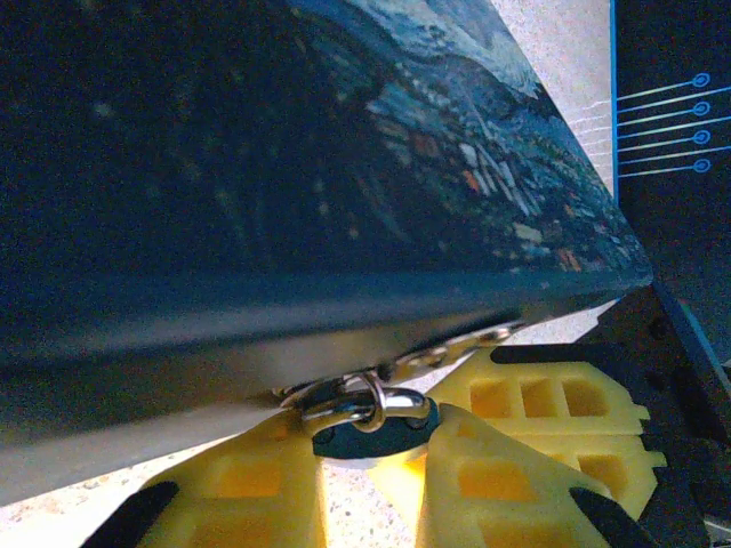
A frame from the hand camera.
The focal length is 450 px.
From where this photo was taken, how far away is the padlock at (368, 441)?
7.6 centimetres
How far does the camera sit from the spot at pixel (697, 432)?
11.3 centimetres
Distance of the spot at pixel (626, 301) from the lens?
14.4 centimetres
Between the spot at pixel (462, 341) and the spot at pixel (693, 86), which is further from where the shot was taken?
The spot at pixel (693, 86)
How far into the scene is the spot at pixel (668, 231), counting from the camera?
59.8 centimetres
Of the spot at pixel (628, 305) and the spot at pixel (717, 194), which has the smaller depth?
The spot at pixel (628, 305)
